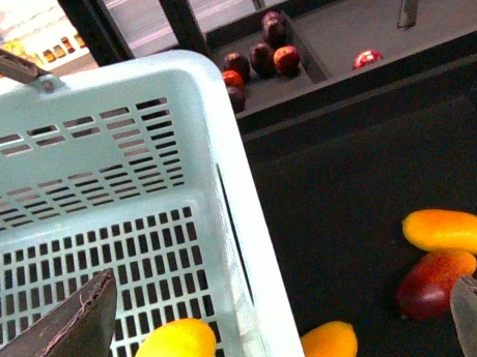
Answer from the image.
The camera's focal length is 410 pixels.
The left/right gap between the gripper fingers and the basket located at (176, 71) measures six centimetres to the left.
